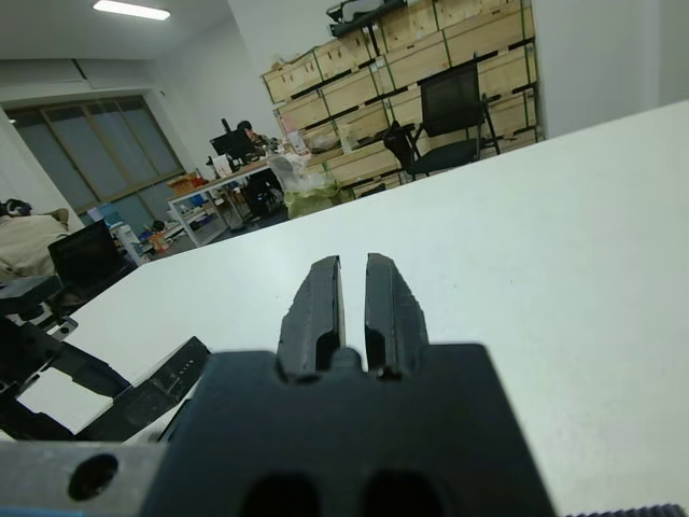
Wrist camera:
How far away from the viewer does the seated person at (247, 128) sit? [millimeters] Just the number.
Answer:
3667
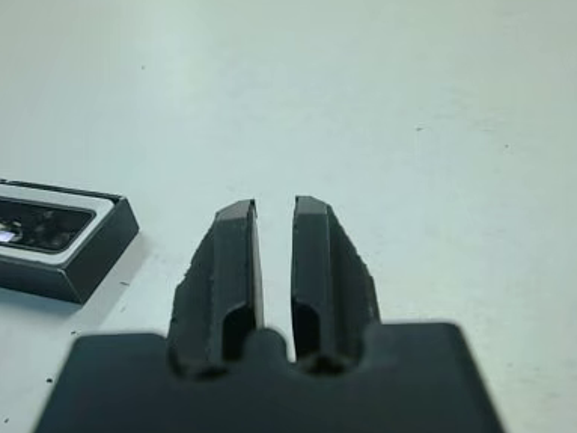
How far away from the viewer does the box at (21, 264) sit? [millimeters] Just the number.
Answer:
178
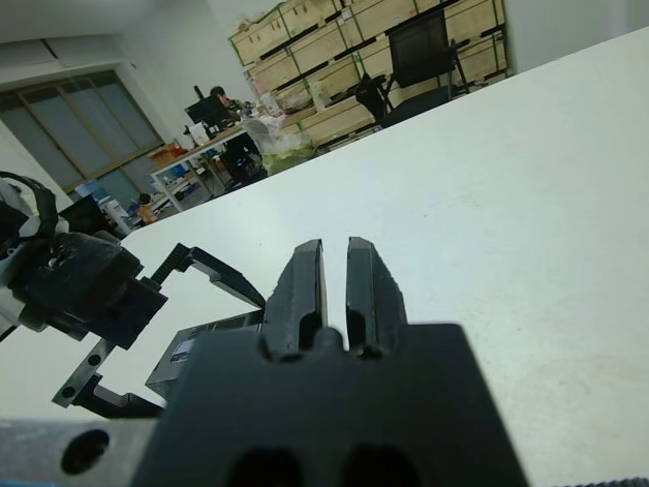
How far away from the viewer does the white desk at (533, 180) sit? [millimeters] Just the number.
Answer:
276
